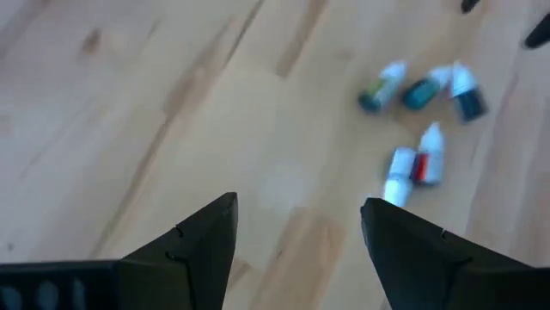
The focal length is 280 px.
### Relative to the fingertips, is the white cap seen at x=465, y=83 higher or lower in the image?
higher

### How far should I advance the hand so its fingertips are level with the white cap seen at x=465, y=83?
roughly 13.2 centimetres

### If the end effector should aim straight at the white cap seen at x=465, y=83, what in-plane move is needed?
14.0 centimetres to the right and 3.6 centimetres up

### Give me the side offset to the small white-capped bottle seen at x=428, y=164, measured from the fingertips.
9.8 centimetres to the right

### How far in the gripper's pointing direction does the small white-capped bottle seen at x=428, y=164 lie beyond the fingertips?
roughly 8.9 centimetres

